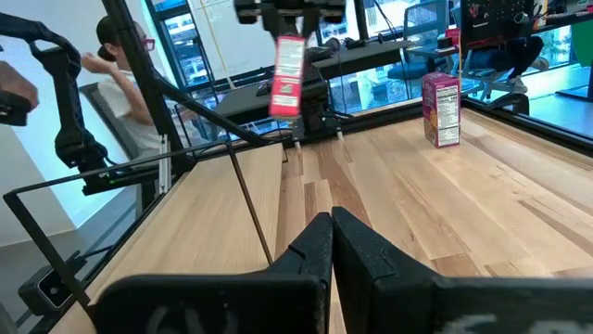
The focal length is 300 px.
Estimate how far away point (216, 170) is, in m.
0.618
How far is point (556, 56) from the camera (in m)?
3.351
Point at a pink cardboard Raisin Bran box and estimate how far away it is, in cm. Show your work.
Pixel: (439, 83)
Endpoints: (441, 73), (441, 147)
Size in the image = 147 - 73 = 74 px
Real size ≈ 13.1 cm
Depth = focal length * real size / size in the image = 300 * 13.1 / 74 = 53.1 cm
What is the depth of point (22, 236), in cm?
278.6
